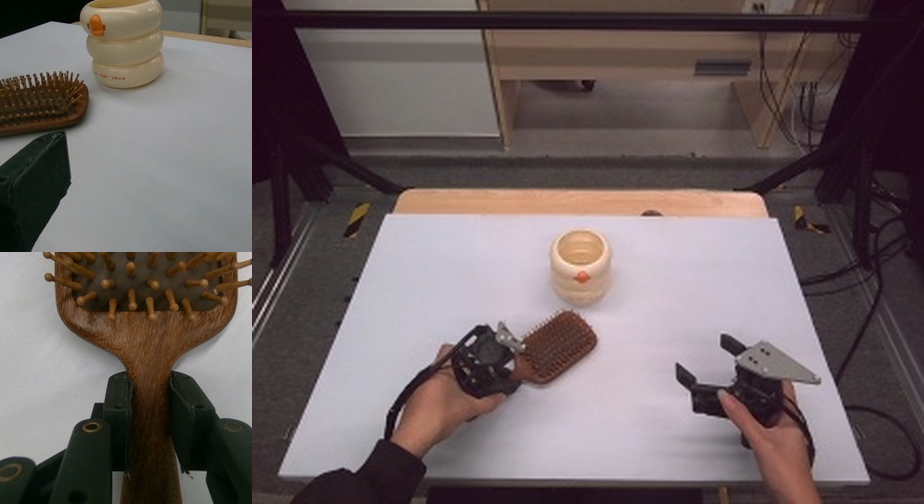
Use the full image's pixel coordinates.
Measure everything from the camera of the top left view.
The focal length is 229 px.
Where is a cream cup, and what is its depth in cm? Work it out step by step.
Pixel: (124, 42)
Edge pixels: (86, 44), (162, 44)
Apparent size = 162 - 86 = 76 px
Real size ≈ 9.6 cm
Distance from the camera = focal length * real size / apparent size = 229 * 9.6 / 76 = 28.9 cm
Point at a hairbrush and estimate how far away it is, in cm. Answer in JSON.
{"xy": [25, 103], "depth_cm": 24.8}
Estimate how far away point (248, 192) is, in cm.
17.2
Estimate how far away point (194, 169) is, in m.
0.193
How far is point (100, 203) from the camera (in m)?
0.175
